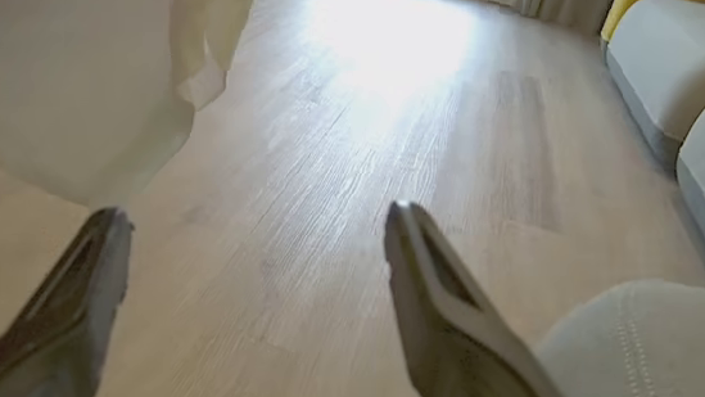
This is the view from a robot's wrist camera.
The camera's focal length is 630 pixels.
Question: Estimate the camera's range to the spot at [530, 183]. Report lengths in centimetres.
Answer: 151.4 cm.

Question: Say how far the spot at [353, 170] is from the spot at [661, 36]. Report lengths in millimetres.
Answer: ~1227 mm

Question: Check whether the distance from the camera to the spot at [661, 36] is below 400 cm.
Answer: yep

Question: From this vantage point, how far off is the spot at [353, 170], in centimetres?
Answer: The spot at [353, 170] sits about 133.5 cm away.

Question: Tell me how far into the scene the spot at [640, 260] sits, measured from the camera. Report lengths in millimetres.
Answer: 1329 mm from the camera.

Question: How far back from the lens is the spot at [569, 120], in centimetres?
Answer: 197.5 cm.

